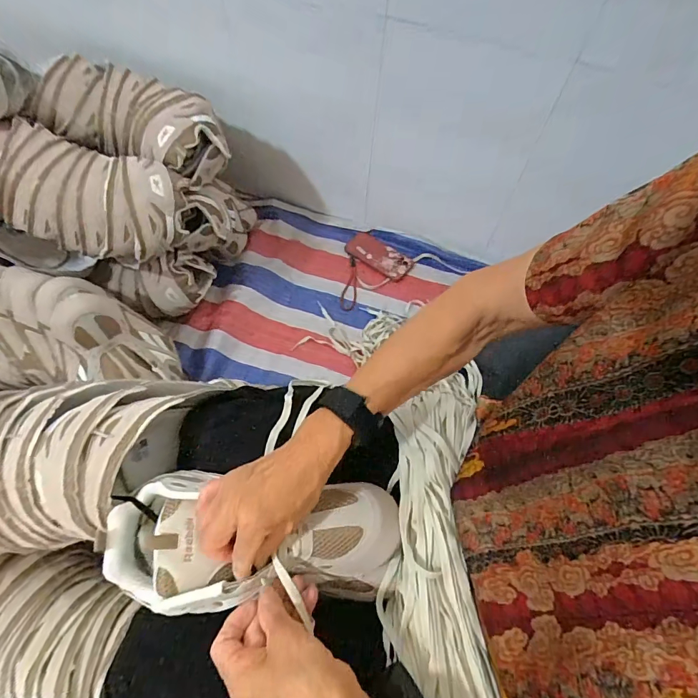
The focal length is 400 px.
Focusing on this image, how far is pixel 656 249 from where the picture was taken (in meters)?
0.221

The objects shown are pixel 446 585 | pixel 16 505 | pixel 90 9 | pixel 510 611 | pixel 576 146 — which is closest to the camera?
pixel 510 611

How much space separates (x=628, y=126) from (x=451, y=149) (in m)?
0.337

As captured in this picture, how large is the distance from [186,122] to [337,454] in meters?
0.620

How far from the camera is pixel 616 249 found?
0.239 meters

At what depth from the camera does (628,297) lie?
0.734ft

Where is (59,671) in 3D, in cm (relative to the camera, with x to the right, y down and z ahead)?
(-26.6, 29.7, 36.9)

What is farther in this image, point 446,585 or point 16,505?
point 16,505

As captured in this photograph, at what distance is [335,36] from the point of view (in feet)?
2.007

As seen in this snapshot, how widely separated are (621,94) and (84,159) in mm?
885

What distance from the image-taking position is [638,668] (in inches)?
7.22

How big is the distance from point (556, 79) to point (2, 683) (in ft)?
3.336

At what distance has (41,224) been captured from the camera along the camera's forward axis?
646mm

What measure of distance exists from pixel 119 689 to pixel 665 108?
112.3cm

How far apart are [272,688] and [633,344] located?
31.1 cm

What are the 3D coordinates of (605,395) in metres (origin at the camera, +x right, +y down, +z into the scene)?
(0.152, 0.027, 0.238)

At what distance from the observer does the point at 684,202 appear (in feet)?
0.683

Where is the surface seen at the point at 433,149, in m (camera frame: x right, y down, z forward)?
(0.194, -0.458, 0.919)

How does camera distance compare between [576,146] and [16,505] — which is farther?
[576,146]

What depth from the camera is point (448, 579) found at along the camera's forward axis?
0.339 metres

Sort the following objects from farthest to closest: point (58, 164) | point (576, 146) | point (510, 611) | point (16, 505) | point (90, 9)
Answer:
point (90, 9)
point (576, 146)
point (58, 164)
point (16, 505)
point (510, 611)

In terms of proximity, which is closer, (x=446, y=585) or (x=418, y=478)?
(x=446, y=585)

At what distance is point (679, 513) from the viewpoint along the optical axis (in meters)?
0.194
